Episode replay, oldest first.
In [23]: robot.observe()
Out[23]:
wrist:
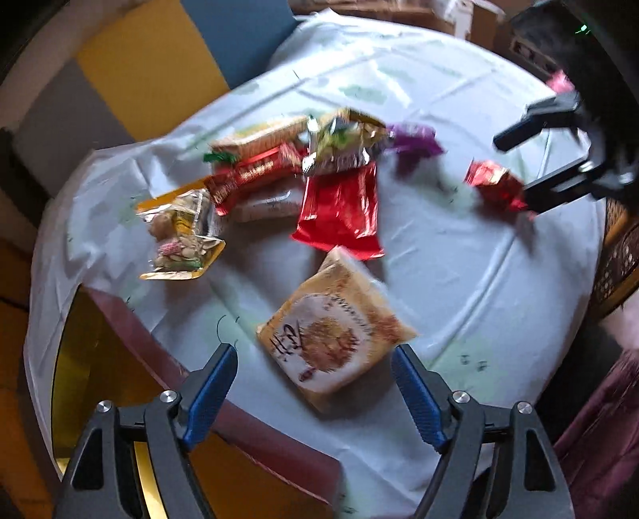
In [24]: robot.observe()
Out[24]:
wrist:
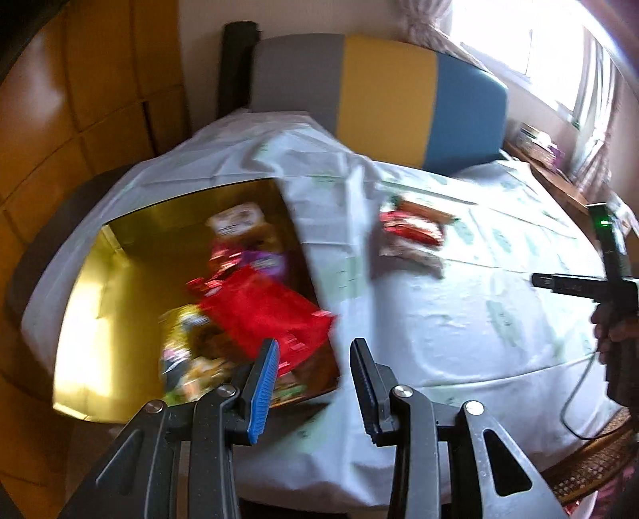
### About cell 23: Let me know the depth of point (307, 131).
Point (307, 131) sits about 19.5 centimeters away.

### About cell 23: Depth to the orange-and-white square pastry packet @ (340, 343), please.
The depth is 13.1 centimeters.

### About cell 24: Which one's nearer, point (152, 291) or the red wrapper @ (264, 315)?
The red wrapper @ (264, 315) is closer.

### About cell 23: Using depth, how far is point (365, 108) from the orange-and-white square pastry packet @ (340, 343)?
About 25.8 centimeters apart.

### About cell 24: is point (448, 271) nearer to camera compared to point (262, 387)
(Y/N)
N

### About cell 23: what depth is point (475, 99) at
Point (475, 99) sits about 22.7 centimeters away.

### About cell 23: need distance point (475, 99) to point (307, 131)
That's roughly 27.5 centimeters.

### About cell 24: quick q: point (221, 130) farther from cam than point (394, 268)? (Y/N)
Y

